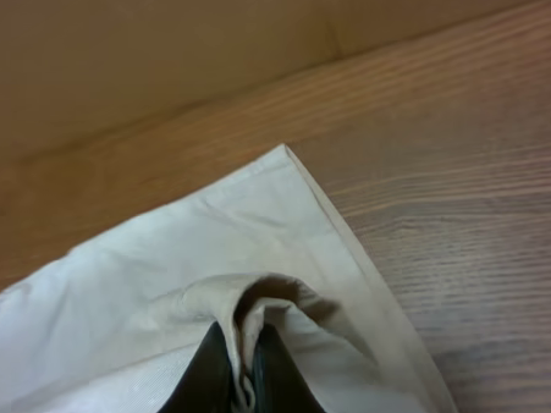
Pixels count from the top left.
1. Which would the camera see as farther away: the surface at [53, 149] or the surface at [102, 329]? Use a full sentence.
Out of the surface at [53, 149] and the surface at [102, 329], the one further from the camera is the surface at [53, 149].
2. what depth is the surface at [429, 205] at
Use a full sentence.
Looking through the camera, the surface at [429, 205] is about 30.5 centimetres away.
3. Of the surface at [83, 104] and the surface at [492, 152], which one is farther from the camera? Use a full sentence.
Seen from the camera, of the surface at [492, 152] and the surface at [83, 104] the further one is the surface at [83, 104].
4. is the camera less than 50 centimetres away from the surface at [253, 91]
Yep
